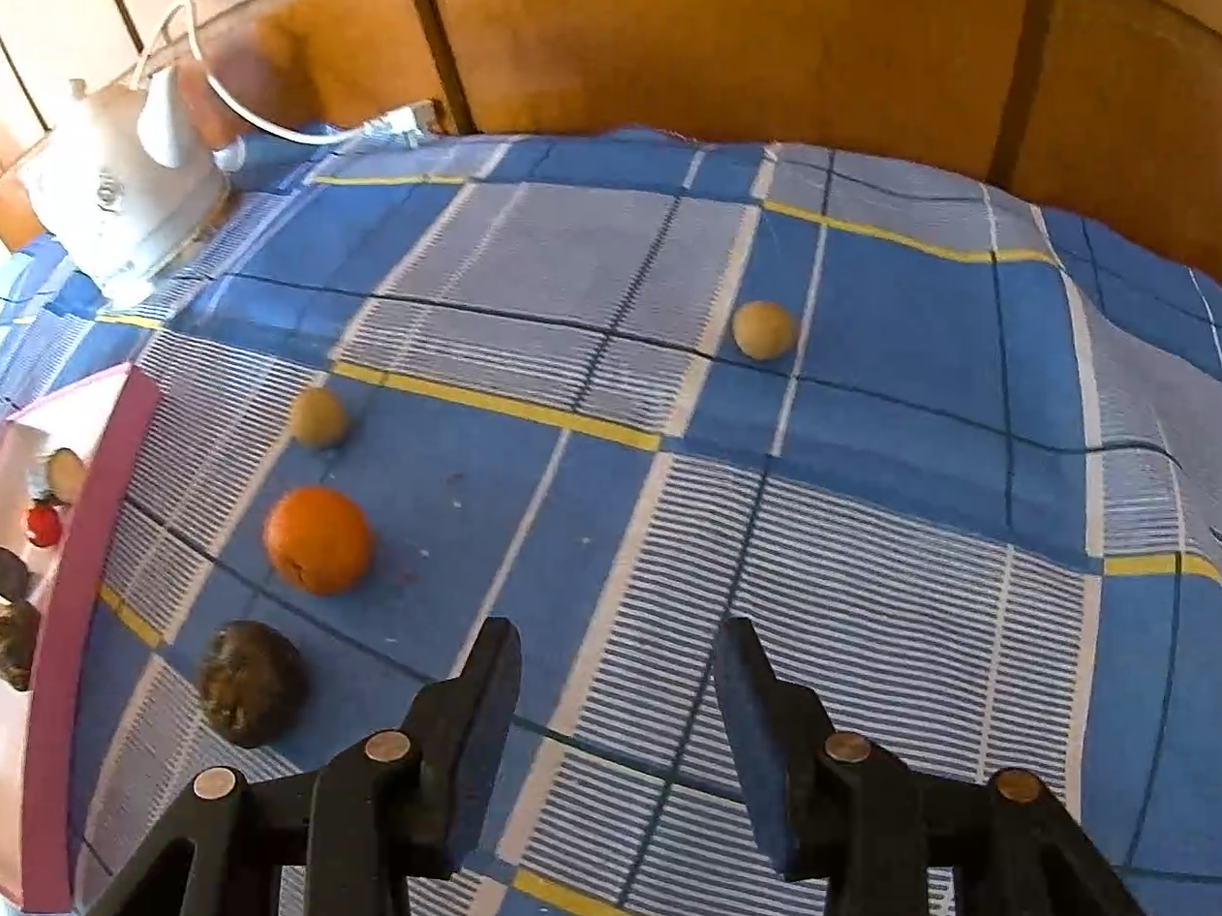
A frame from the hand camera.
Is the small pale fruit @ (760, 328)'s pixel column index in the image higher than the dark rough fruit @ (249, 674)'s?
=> Yes.
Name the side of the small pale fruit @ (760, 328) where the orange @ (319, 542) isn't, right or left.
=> Right.
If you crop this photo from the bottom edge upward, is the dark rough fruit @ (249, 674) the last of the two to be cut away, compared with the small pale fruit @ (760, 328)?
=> No.
